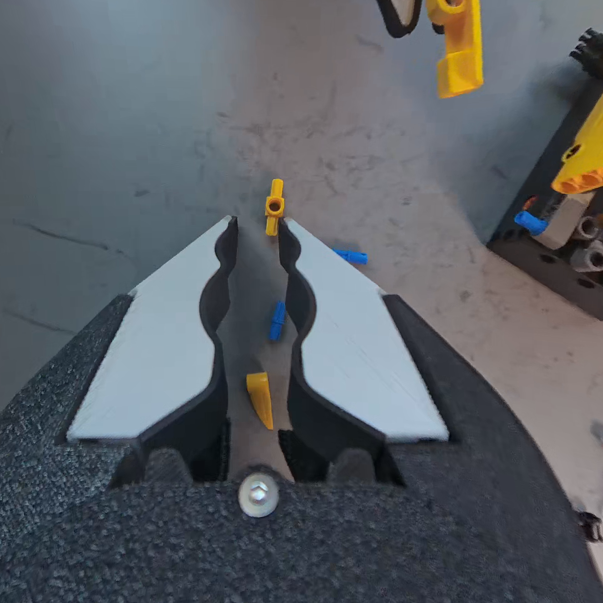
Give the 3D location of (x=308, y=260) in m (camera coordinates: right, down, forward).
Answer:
(0.001, -0.013, 0.108)

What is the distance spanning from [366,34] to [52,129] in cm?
14.3

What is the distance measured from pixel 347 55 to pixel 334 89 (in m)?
0.017

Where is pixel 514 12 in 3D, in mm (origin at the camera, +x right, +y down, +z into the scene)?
(94, -130, 160)

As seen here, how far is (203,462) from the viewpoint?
0.154 metres

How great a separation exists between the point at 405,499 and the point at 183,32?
18.2 cm

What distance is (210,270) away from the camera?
10.0 cm

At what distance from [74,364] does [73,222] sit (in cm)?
9.7

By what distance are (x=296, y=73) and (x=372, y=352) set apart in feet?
0.429

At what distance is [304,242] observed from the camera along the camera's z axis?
0.116m

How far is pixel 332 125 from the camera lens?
0.154 meters

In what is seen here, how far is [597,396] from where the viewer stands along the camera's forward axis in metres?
0.172

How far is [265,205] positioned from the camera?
15.2cm

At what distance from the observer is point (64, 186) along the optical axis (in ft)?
0.462

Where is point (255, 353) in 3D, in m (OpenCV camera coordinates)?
(-0.020, 0.021, 0.155)

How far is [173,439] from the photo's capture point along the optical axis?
6.7 centimetres

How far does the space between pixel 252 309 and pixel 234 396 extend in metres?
0.036

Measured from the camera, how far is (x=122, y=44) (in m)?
0.140
